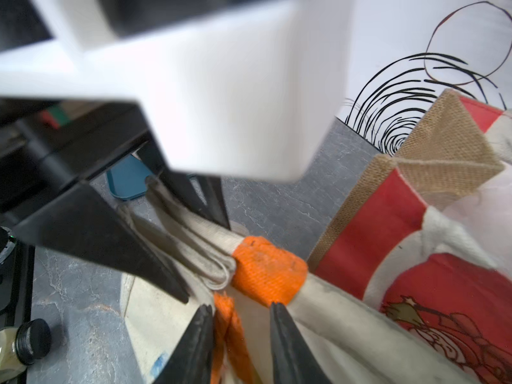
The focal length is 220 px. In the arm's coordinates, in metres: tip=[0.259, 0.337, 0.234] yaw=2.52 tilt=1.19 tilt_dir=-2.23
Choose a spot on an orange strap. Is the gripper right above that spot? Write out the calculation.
Orange strap: pixel (226, 328)
Spot straight below the gripper: (243, 313)
Error right in the picture ≈ -0.007 m
Error up in the picture ≈ -0.006 m
Picture right, in the arm's axes = (cos(yaw), sin(yaw)) = (cos(2.52), sin(2.52)) = (-0.813, 0.582)
Picture up, in the arm's axes = (-sin(yaw), cos(yaw)) = (-0.582, -0.813)
Move = error right × picture right + error up × picture up = -0.007 × (-0.813, 0.582) + (-0.006) × (-0.582, -0.813) = (0.009, 0.001) m
Goal = tip + move = (0.259, 0.337) + (0.009, 0.001) = (0.268, 0.338) m
Distance to move = √(0.009² + 0.001²) = 0.009 m
Lined up (within 0.02 m)? 0.009 < 0.02, so yes
